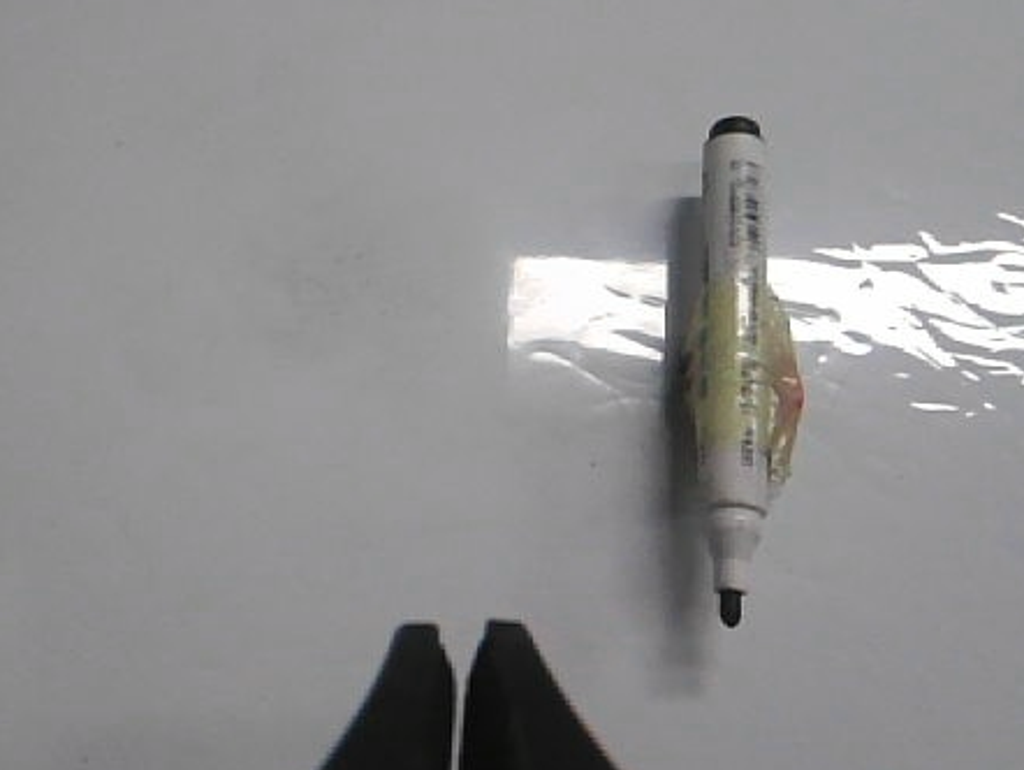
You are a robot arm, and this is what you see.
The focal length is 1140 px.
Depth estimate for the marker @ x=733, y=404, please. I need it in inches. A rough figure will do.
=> Around 10 inches.
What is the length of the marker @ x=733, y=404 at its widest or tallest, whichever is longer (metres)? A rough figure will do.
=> 0.13 metres.
